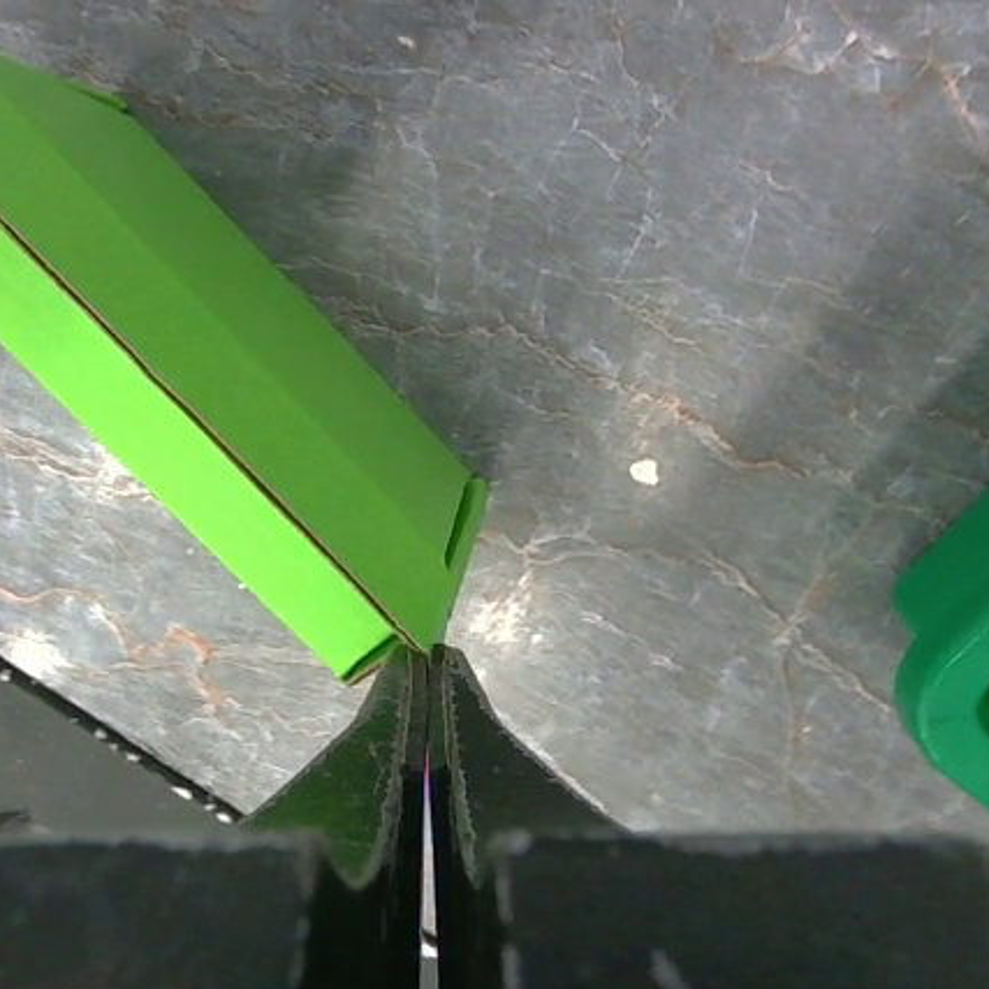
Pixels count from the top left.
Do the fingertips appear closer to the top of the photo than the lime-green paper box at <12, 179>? No
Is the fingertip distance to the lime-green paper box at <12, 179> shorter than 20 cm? Yes
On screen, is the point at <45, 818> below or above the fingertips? Below
